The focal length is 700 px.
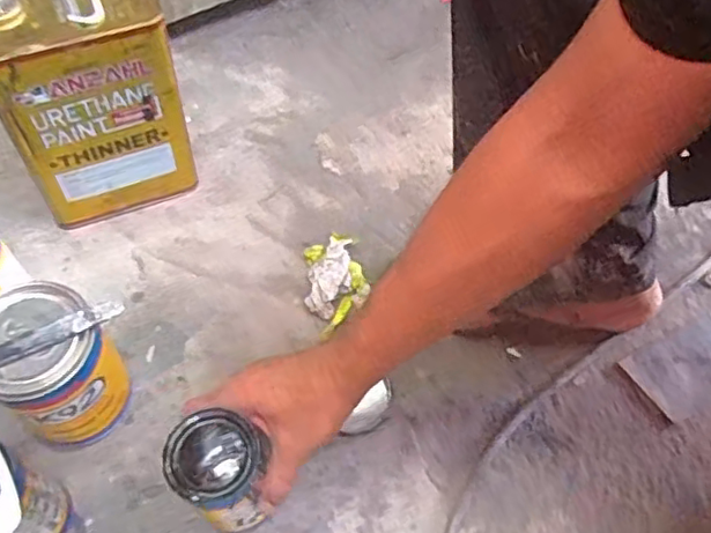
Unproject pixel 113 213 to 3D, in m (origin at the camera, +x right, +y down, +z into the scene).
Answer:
(-0.276, -0.061, 0.787)

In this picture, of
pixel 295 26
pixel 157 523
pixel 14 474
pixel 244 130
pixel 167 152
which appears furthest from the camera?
pixel 295 26

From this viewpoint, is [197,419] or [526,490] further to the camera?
[526,490]

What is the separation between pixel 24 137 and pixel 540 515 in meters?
0.589

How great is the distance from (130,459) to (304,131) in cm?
43.9

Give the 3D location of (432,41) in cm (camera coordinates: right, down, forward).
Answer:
(10.6, -31.0, 96.9)

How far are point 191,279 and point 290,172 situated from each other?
0.180 meters

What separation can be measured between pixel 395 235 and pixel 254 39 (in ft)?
1.184

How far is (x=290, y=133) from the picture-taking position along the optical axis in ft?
2.822

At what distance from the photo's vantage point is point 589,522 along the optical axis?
0.630 meters

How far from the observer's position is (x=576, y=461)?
652 millimetres

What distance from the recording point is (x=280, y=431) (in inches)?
21.15

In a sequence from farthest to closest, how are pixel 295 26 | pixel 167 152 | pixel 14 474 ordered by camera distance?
pixel 295 26 → pixel 167 152 → pixel 14 474

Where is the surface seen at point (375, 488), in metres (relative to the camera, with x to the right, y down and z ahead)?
(0.018, 0.204, 0.635)

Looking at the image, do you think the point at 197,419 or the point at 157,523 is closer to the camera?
the point at 197,419

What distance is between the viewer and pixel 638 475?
646 millimetres

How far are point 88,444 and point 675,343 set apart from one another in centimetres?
57.9

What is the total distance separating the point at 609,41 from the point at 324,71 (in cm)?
64.7

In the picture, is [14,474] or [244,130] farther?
[244,130]

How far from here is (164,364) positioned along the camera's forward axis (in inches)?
27.20

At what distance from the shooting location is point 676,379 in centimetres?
68.7

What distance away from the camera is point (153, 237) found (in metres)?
0.773

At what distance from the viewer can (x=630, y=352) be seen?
70.0 cm
